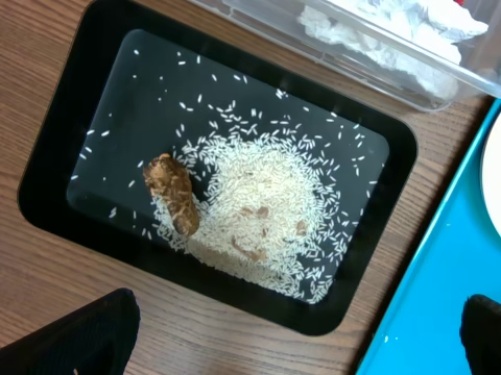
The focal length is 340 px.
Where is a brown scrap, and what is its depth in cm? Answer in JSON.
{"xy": [165, 173], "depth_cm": 26.9}
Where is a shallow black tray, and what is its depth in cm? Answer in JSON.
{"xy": [114, 17], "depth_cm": 26.0}
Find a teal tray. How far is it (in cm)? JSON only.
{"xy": [466, 265], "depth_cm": 30.9}
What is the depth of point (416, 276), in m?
0.31
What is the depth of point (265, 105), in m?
0.29
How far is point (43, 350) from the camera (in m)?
0.06
